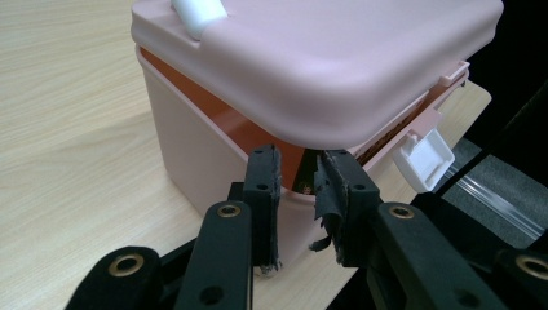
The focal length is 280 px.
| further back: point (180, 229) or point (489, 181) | Point (489, 181) |
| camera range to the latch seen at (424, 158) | 17.9cm |
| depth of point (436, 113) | 17.5cm |
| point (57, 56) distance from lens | 34.5cm |
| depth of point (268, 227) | 7.7cm |
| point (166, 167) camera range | 24.7cm |
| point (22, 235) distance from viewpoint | 20.7cm |
